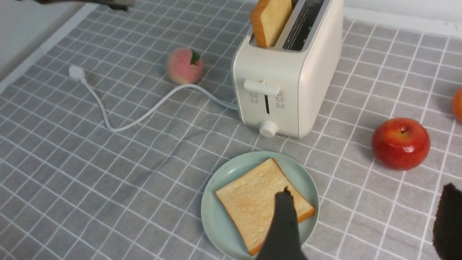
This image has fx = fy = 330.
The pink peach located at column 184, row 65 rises 7.1 cm from the table.
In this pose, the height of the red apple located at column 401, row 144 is 7.0 cm.
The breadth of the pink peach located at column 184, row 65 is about 7.6 cm.
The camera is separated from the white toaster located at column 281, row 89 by 48.1 cm.
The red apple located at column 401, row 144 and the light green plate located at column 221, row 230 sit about 29.8 cm from each other.
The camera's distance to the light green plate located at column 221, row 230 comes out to 51.3 cm.
